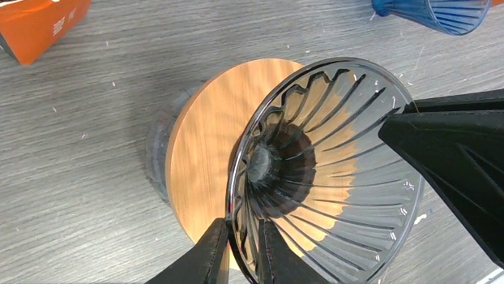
the orange box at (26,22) distance along gripper axis: 1.9 inches.
required lateral move for the orange box: Left.
